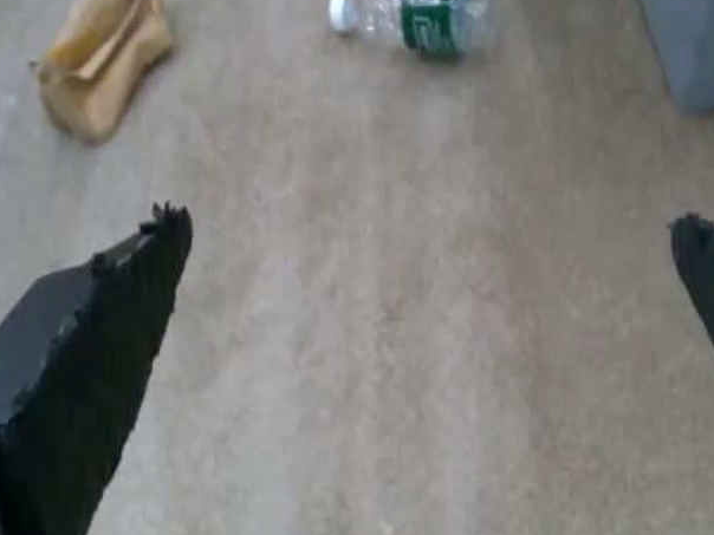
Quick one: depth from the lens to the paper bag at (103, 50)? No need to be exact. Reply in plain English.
Measured from the camera, the paper bag at (103, 50) is 63 cm away.
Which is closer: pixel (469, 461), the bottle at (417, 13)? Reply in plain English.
In this photo, of pixel (469, 461) and the bottle at (417, 13), the one closer to the camera is pixel (469, 461).
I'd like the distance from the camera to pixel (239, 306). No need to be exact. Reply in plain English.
The depth of pixel (239, 306) is 51 cm.
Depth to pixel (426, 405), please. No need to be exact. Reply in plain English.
Looking through the camera, pixel (426, 405) is about 44 cm away.
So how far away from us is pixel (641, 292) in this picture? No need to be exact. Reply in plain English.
The range from the camera to pixel (641, 292) is 44 cm.
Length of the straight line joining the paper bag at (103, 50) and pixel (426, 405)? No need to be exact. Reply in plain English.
The estimated distance from pixel (426, 405) to the paper bag at (103, 50) is 46 cm.
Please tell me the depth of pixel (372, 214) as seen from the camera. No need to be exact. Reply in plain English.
As far as I can tell, pixel (372, 214) is 53 cm from the camera.
